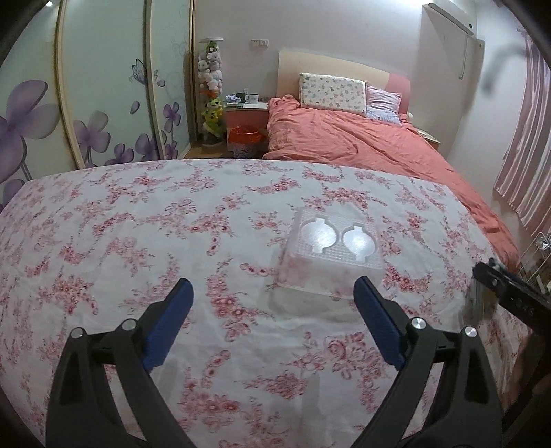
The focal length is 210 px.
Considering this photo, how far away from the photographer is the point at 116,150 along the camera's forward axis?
876 mm

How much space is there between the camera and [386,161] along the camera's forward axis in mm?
1002

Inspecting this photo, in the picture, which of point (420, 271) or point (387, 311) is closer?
point (387, 311)

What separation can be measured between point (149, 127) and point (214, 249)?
1481mm

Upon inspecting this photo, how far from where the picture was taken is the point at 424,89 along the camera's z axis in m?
1.641

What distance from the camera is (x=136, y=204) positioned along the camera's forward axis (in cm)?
22.9

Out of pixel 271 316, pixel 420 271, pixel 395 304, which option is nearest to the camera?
pixel 395 304

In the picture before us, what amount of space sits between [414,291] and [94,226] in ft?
1.214

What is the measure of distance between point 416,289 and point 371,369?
9.5cm

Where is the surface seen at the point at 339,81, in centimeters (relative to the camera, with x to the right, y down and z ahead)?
(59.8, -134.5, 158.3)

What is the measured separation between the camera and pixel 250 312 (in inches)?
5.88

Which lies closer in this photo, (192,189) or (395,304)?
(395,304)

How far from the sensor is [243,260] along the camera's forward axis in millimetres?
184

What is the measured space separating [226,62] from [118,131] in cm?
133.9

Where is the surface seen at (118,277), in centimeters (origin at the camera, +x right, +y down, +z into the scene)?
(-14.8, 4.9, 15.4)

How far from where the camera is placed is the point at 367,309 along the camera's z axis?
0.091 metres

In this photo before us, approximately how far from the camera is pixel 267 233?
0.210 m
